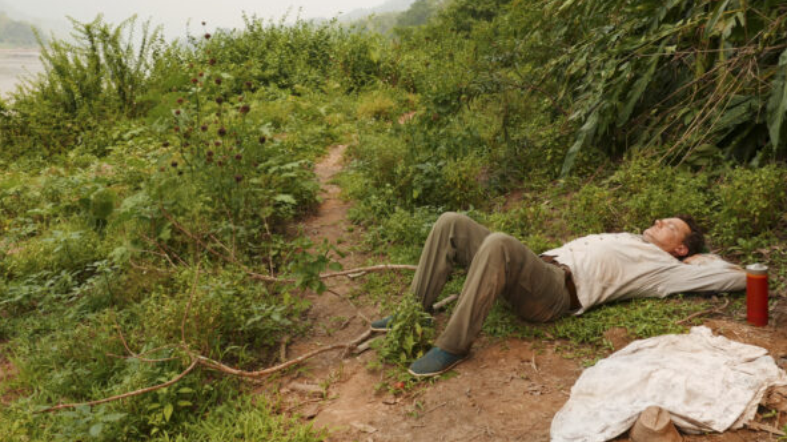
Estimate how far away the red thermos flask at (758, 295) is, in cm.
230.7
